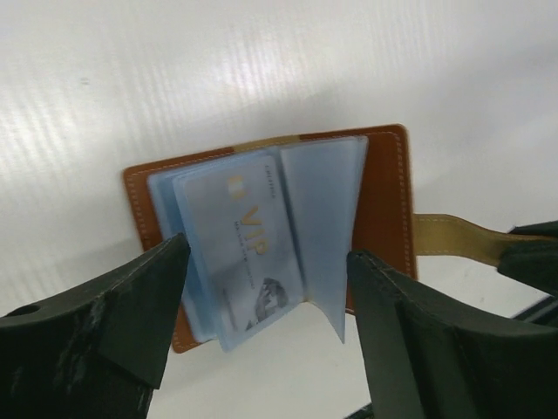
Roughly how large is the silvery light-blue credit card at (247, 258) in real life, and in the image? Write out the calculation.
Real span ≈ 9.2 cm
Opposite edges: (222, 165), (265, 325)
Apparent span = √((265 − 222)² + (325 − 165)²) = 166 px
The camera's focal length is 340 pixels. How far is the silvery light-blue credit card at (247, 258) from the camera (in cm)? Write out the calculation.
Distance = focal length × real span ÷ apparent span = 340 × 9.2 ÷ 166 = 18.8 cm
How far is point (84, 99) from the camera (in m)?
0.154
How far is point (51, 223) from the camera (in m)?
0.158
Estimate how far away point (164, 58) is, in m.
0.164
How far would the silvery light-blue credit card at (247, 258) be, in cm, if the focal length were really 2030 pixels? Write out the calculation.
Distance = focal length × real span ÷ apparent span = 2030 × 9.2 ÷ 166 = 112.5 cm
